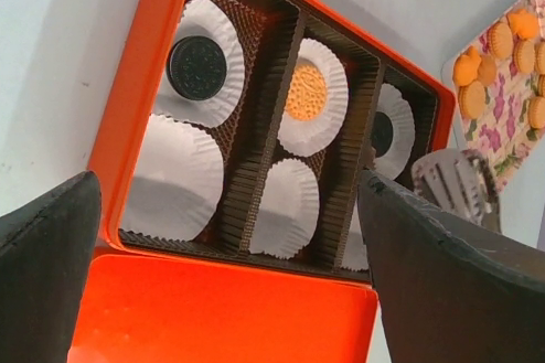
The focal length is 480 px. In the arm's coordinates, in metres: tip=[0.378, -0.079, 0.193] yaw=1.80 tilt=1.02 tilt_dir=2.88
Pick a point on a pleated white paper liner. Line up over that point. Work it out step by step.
Pleated white paper liner: pixel (177, 184)
Where the gripper would land: (54, 147)
Error right in the image ≈ 0.085 m
Error up in the image ≈ -0.032 m
Image right, in the arm's axes = (cos(yaw), sin(yaw)) = (cos(1.80), sin(1.80)) = (-0.227, 0.974)
Image up, in the arm's axes = (-sin(yaw), cos(yaw)) = (-0.974, -0.227)
Move = error right × image right + error up × image up = 0.085 × (-0.227, 0.974) + (-0.032) × (-0.974, -0.227) = (0.012, 0.090) m
Goal = tip + move = (0.378, -0.079) + (0.012, 0.090) = (0.390, 0.011) m
Length of the move = √(0.012² + 0.090²) = 0.091 m
Lined up before moving (within 0.02 m)? 0.091 ≥ 0.02, so no
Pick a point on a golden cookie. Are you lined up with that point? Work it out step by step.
Golden cookie: pixel (307, 98)
Where the gripper would land: (54, 147)
Error right in the image ≈ 0.204 m
Error up in the image ≈ 0.030 m
Image right, in the arm's axes = (cos(yaw), sin(yaw)) = (cos(1.80), sin(1.80)) = (-0.227, 0.974)
Image up, in the arm's axes = (-sin(yaw), cos(yaw)) = (-0.974, -0.227)
Move = error right × image right + error up × image up = 0.204 × (-0.227, 0.974) + 0.030 × (-0.974, -0.227) = (-0.076, 0.192) m
Goal = tip + move = (0.378, -0.079) + (-0.076, 0.192) = (0.302, 0.113) m
Length of the move = √((-0.076)² + 0.192²) = 0.206 m
Lined up (within 0.02 m)? 0.206 ≥ 0.02, so no
